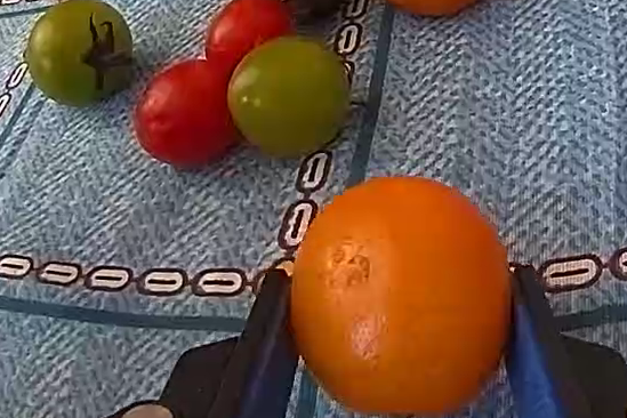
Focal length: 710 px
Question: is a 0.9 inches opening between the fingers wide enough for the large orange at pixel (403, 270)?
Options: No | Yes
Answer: No

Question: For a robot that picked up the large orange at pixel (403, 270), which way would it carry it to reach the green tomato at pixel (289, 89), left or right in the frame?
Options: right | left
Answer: left

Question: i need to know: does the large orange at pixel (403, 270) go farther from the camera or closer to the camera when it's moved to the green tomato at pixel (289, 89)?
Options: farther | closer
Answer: farther

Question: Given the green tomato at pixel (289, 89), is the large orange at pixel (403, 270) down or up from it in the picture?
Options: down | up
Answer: down

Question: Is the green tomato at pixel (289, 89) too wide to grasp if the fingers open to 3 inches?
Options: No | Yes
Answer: No

